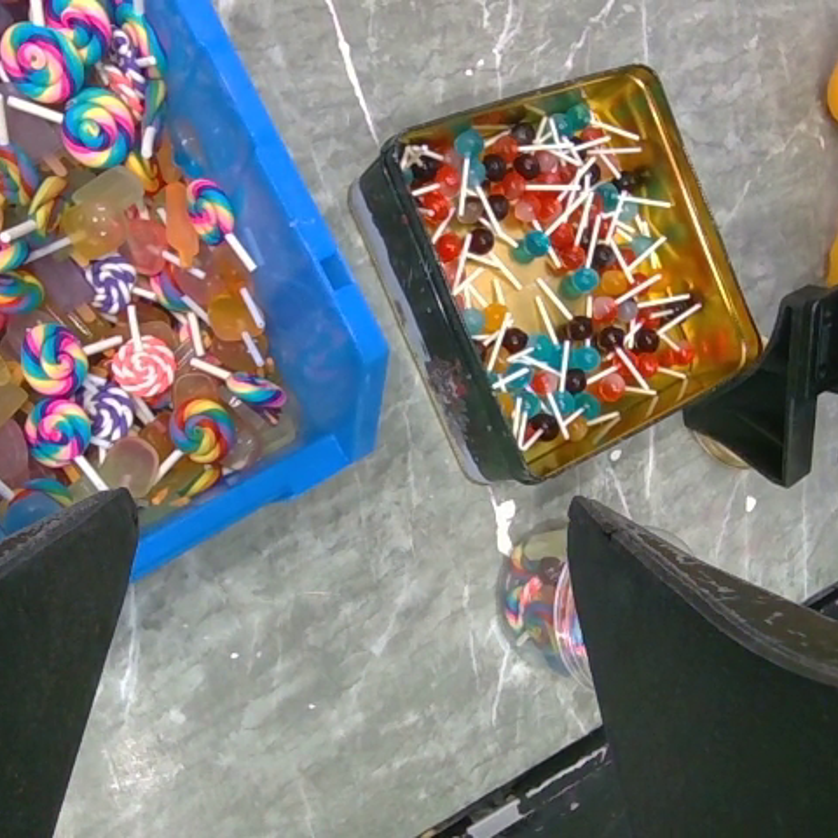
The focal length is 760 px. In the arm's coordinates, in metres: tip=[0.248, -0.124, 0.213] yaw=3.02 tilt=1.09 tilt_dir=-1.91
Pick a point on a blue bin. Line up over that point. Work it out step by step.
Blue bin: pixel (327, 339)
Where the gripper would land: (210, 525)
Gap right in the picture ≈ 0.030 m
Gap up in the picture ≈ 0.065 m
Picture right, in the arm's axes = (cos(yaw), sin(yaw)) = (cos(3.02), sin(3.02)) = (-0.993, 0.121)
Picture up, in the arm's axes = (-sin(yaw), cos(yaw)) = (-0.121, -0.993)
Move = gap right × picture right + gap up × picture up = 0.030 × (-0.993, 0.121) + 0.065 × (-0.121, -0.993) = (-0.038, -0.061) m
Target = tip + move = (0.248, -0.124) + (-0.038, -0.061) = (0.210, -0.185) m
Length of the move = √((-0.038)² + (-0.061)²) = 0.072 m
Lined up before the move (within 0.02 m)? 0.072 ≥ 0.02, so no
